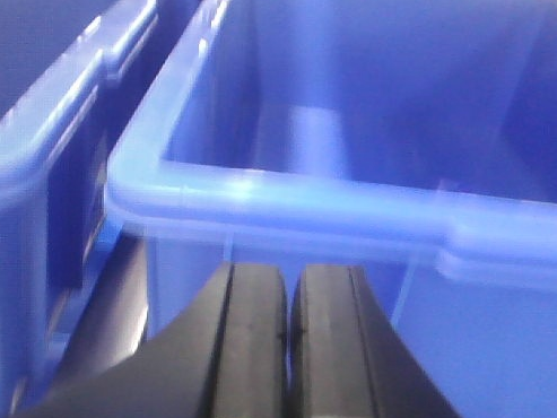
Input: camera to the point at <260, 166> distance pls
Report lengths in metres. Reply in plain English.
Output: About 0.526 m from the camera.
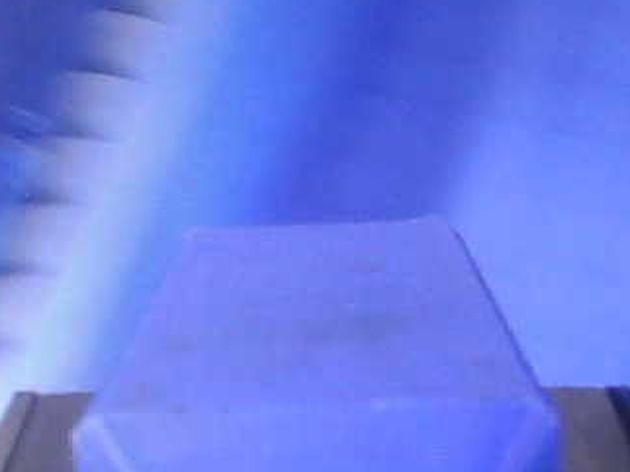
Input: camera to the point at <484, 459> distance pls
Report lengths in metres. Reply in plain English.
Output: About 0.078 m from the camera.
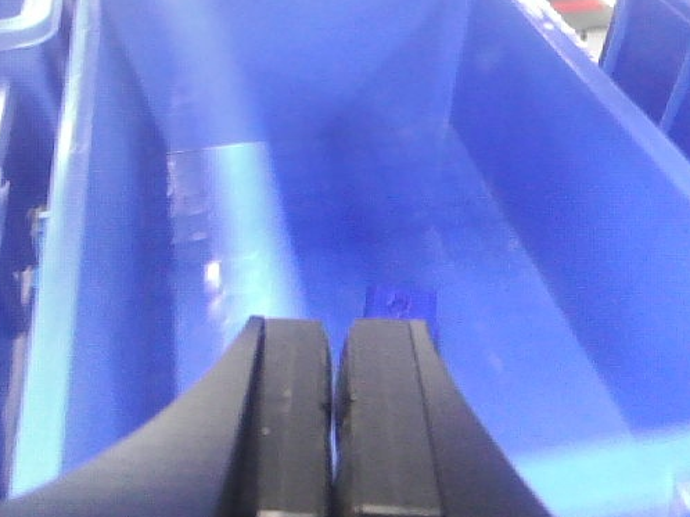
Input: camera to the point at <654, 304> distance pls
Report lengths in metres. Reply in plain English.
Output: About 0.410 m from the camera.
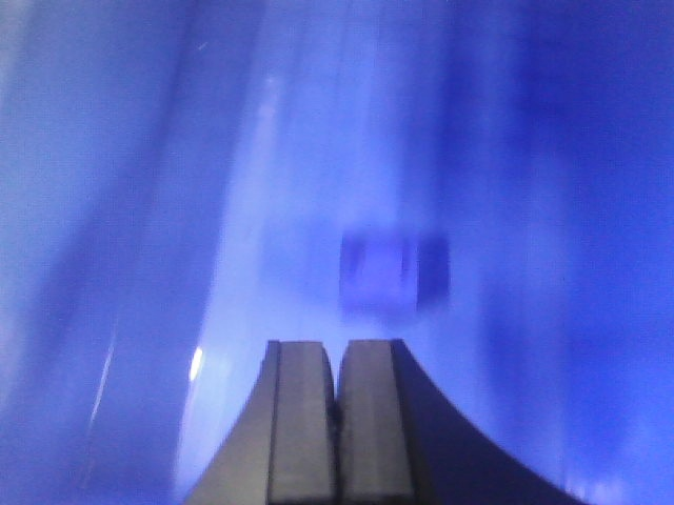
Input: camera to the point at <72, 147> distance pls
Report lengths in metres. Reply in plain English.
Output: About 0.301 m from the camera.
